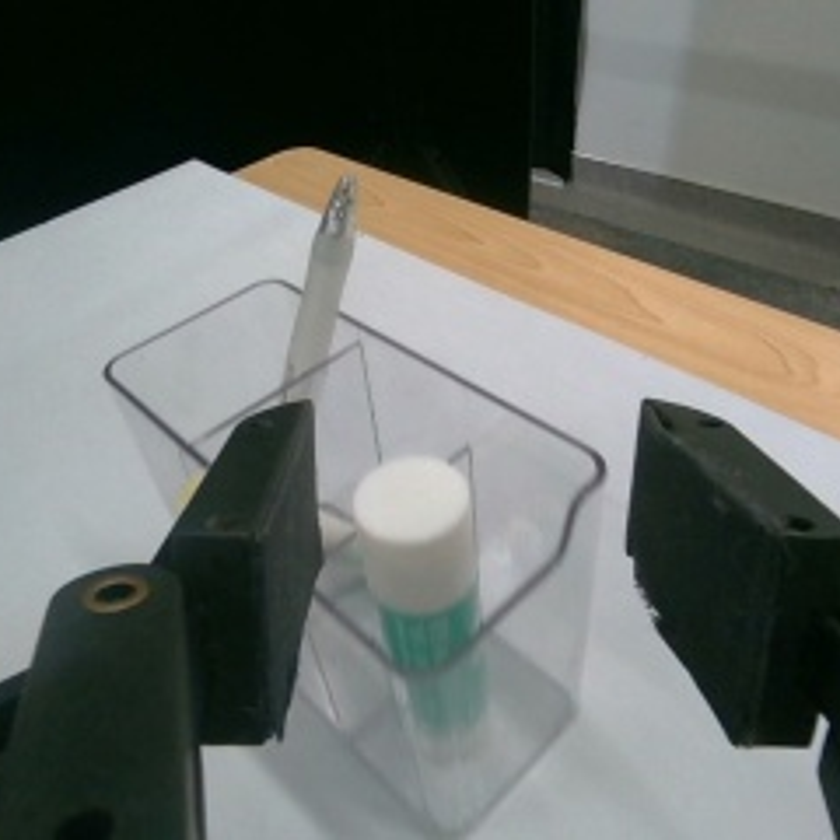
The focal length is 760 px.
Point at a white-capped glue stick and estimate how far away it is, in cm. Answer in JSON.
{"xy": [411, 498], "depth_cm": 18.9}
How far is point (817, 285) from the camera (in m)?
1.47
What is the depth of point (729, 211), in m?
1.65
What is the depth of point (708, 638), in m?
0.09
